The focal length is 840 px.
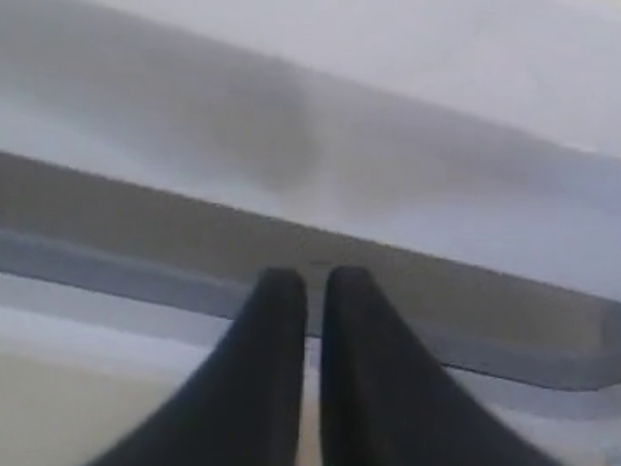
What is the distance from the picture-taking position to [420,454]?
73 mm

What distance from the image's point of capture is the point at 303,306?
0.106 meters

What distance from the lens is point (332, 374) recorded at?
104 mm

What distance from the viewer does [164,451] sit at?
0.074 meters

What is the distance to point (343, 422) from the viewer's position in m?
0.096

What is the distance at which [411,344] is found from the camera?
3.81 inches

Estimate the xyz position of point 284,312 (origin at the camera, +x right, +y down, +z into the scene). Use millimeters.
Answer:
(-3, 9, 104)

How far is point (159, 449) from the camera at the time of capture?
75mm

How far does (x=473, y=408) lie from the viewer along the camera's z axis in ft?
0.273

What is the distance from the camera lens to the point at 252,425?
0.079 m
